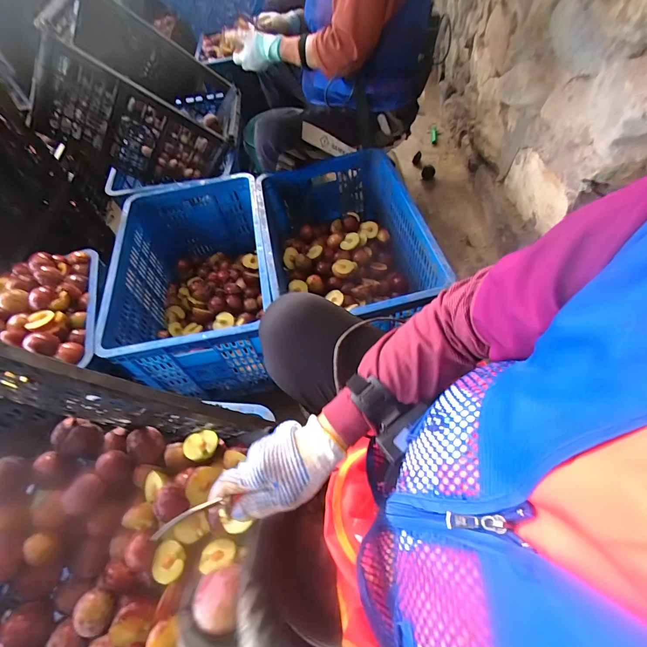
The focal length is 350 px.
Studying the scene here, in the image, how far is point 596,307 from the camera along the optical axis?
193mm

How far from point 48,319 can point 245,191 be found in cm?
59.1

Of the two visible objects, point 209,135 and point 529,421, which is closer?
point 529,421

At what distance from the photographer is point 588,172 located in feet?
2.357

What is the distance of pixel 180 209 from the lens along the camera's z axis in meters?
1.044

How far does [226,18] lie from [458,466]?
1.936m

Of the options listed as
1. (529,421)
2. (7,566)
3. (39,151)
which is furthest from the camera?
(39,151)

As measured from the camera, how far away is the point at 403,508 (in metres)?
0.269

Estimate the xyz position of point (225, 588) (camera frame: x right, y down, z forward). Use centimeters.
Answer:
(-8.5, 22.9, 30.0)

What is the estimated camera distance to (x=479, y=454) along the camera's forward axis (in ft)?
0.799

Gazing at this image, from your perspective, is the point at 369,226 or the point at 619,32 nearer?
the point at 619,32

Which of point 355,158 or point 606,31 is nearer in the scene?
point 606,31

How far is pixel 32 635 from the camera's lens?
455mm

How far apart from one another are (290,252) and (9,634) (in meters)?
0.881

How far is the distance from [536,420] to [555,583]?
0.080 m

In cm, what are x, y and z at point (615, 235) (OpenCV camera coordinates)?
(16.7, -5.1, 19.9)

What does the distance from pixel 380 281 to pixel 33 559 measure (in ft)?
2.913

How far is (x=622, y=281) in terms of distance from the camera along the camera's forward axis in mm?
184

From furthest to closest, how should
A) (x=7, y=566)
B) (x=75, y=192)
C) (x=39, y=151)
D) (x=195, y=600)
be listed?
(x=75, y=192) → (x=39, y=151) → (x=7, y=566) → (x=195, y=600)

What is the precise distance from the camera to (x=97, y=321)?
2.419 ft

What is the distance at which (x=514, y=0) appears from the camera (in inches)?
34.42

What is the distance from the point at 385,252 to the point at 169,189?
65.5cm

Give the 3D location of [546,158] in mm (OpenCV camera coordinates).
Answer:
(525, -389, 817)
